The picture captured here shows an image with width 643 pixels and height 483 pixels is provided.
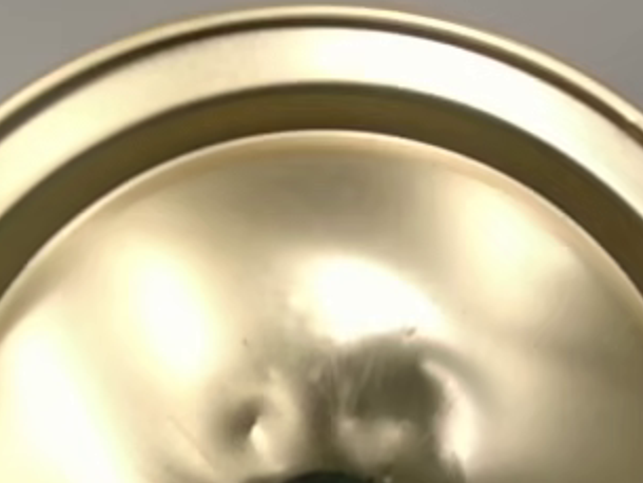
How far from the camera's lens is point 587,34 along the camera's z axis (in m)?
0.292

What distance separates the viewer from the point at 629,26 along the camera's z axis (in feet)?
0.961

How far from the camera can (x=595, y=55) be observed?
30.0 centimetres

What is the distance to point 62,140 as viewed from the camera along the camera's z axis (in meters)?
0.153

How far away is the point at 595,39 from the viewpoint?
294 mm

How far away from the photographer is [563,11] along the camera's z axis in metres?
0.283

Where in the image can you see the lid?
[317,357]
